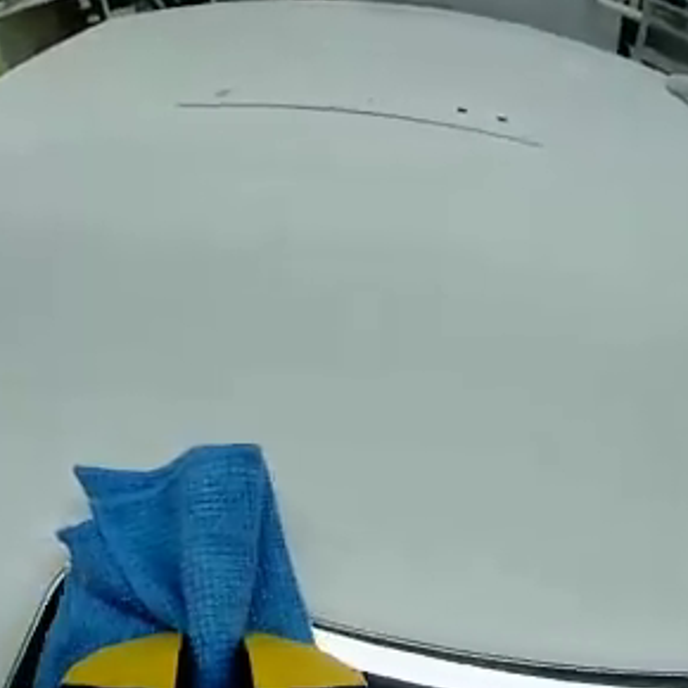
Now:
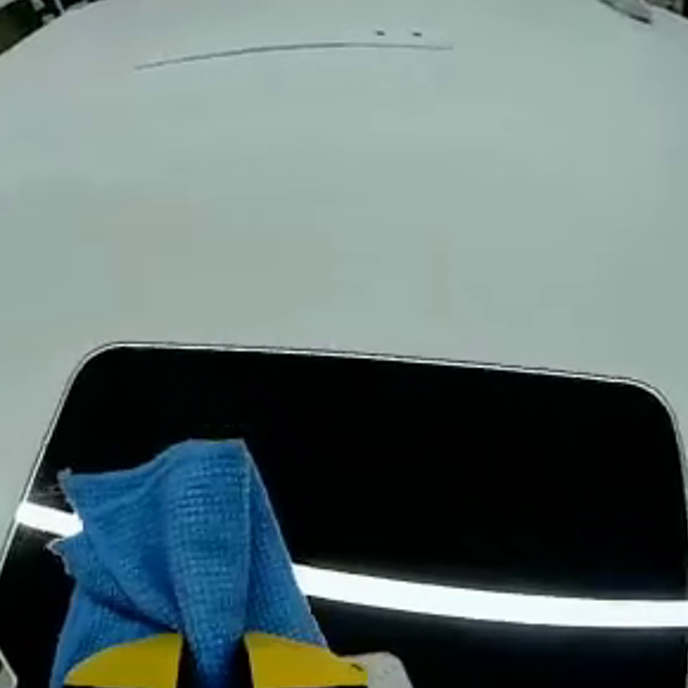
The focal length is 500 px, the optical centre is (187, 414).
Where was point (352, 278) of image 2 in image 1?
[402, 503]
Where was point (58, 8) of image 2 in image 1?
[104, 10]
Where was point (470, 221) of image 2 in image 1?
[553, 425]
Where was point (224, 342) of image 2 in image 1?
hidden
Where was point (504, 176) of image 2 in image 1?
[594, 353]
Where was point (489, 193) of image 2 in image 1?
[577, 379]
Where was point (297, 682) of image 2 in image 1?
on the gripper
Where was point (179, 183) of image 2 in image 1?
[198, 293]
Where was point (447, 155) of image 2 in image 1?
[533, 310]
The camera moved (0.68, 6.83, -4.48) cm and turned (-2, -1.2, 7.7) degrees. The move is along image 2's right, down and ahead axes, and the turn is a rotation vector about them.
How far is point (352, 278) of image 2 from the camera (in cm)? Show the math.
In image 1: (402, 503)
Lens distortion: too large to triangulate
Estimated depth ~ 18.9 cm
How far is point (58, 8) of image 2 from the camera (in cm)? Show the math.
In image 1: (104, 10)
Lens distortion: too large to triangulate
Estimated depth ~ 274.0 cm
